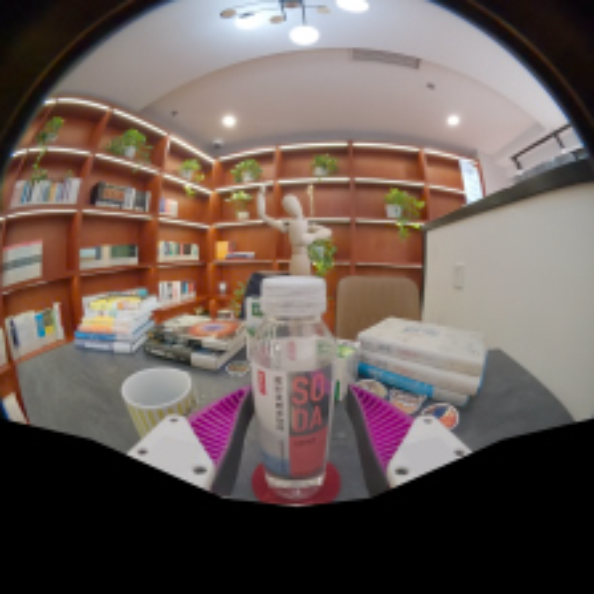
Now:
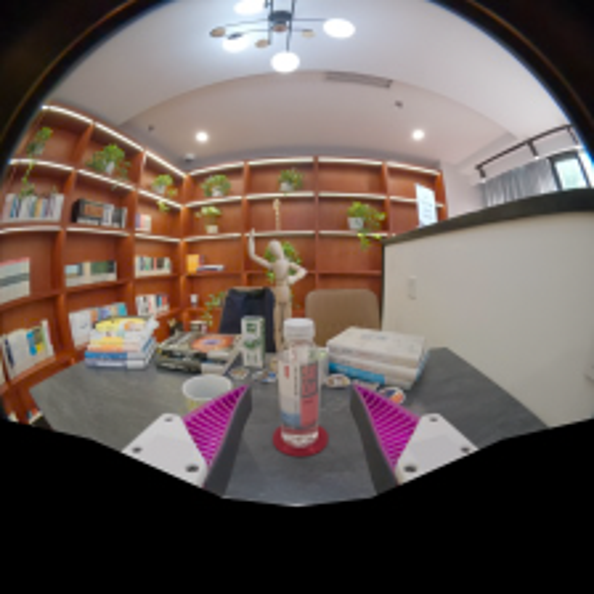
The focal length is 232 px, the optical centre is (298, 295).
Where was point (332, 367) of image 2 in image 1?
[363, 369]
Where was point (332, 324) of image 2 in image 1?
[367, 316]
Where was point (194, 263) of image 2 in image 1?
[224, 250]
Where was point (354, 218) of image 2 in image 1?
[391, 206]
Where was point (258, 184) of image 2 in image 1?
[290, 169]
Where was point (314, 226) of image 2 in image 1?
[350, 213]
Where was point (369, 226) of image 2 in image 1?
[409, 215]
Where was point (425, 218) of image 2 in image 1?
[471, 196]
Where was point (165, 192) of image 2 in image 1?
[192, 176]
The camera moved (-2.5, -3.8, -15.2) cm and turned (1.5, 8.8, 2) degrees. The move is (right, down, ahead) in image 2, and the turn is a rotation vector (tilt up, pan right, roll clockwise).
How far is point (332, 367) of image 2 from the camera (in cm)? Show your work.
Same point in image 1: (363, 369)
Lens distortion: small
Without the rotation = (363, 369) rotated by (-1.5, -8.8, -2) degrees = (329, 372)
Shift in y = 372 - 367 = 5 px, too small to triangulate
Depth ~ 55.0 cm
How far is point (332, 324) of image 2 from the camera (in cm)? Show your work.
Same point in image 1: (367, 316)
Lens distortion: small
Without the rotation = (367, 316) rotated by (-1.5, -8.8, -2) degrees = (331, 320)
Shift in y = 320 - 324 = -4 px, too small to triangulate
Depth ~ 115.3 cm
